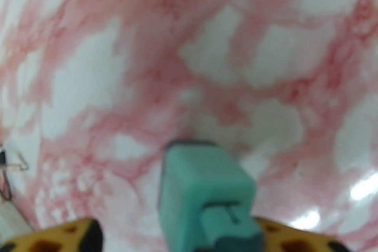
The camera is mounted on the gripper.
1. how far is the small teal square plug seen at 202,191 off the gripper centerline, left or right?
8mm to the right
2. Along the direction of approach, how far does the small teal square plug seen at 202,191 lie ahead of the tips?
5mm
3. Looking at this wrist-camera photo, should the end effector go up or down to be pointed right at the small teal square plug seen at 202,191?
up
